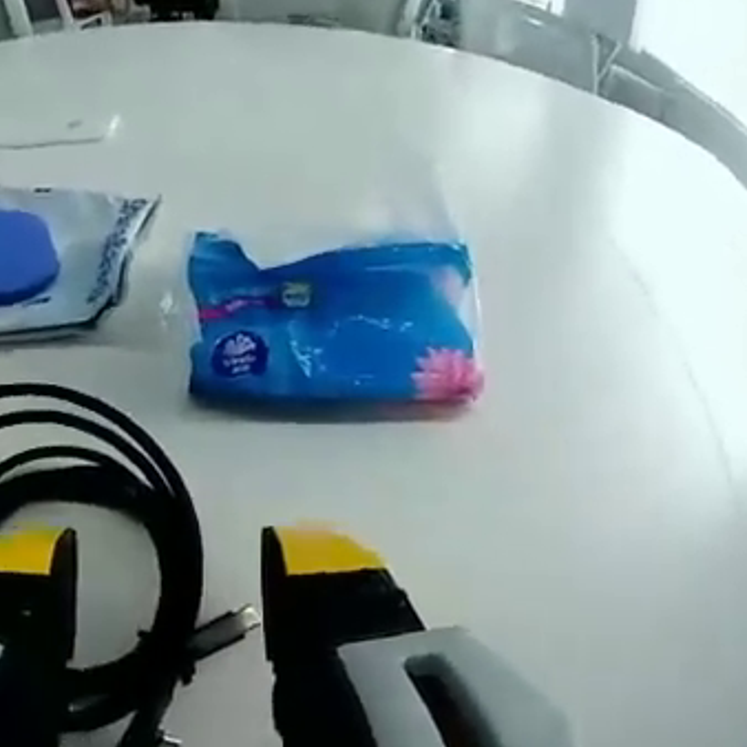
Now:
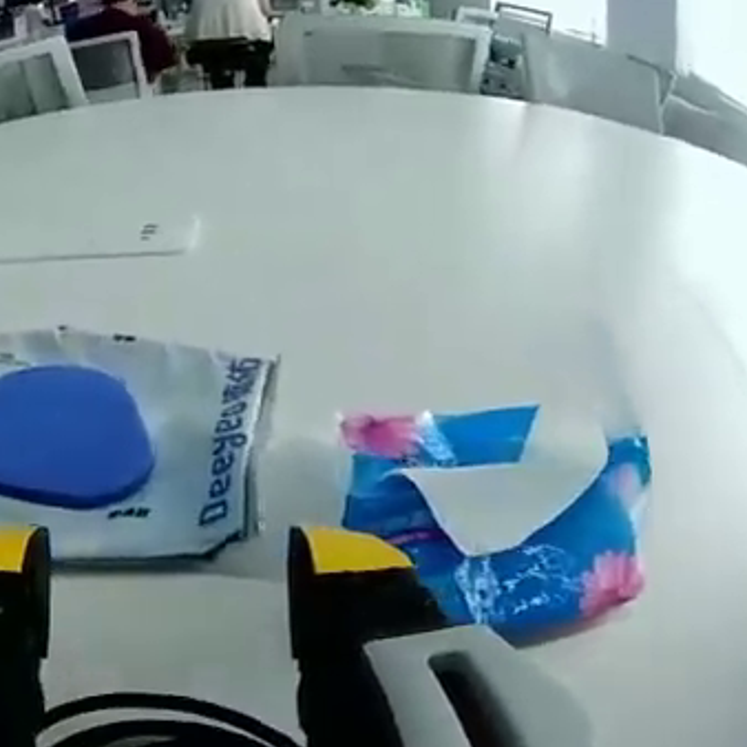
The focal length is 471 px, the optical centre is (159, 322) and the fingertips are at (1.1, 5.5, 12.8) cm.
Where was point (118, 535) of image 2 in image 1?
[25, 316]
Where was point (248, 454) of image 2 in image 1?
[126, 250]
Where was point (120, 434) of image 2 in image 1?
[34, 251]
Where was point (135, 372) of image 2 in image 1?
[50, 212]
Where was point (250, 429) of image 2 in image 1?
[131, 236]
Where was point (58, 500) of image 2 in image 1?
out of view
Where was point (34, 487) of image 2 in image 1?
out of view
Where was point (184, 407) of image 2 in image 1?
[86, 233]
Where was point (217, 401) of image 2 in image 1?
[111, 227]
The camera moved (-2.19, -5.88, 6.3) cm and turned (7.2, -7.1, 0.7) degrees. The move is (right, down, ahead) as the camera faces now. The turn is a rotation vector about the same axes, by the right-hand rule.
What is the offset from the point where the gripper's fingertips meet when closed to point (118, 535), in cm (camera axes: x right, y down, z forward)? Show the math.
In image 1: (25, 316)
Lens distortion: too large to triangulate
Depth ≈ 17.5 cm
Right of the camera ≈ -1.7 cm
Down from the camera ≈ 8.6 cm
From the fingertips = (right, down, depth) - fingertips = (-1.7, 8.6, 17.5) - (1.1, 5.5, 12.8) = (-2.8, 3.1, 4.7) cm
Between the fingers? no
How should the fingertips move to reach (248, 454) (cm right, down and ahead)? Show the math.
In image 1: (126, 250)
Lens distortion: small
Without the rotation = (126, 250) rotated by (-7.2, 7.1, -0.7) degrees = (184, 310)
Parallax in y = 310 - 454 = -144 px
Pixels from centre = 310 - 322 = -12 px
Depth = (focal length × move down - pixels from centre × move ahead) / parallax = (471 × (-5.88) - (-12) × 6.3) / (-144) = (-2769.48 - (-75.6)) / (-144) = -2693.88 / (-144) = 18.7 cm
Right of the camera ≈ 3.7 cm
Down from the camera ≈ 5.4 cm
From the fingertips = (right, down, depth) - fingertips = (3.7, 5.4, 18.7) - (1.1, 5.5, 12.8) = (2.6, -0.1, 5.9) cm
Between the fingers? no
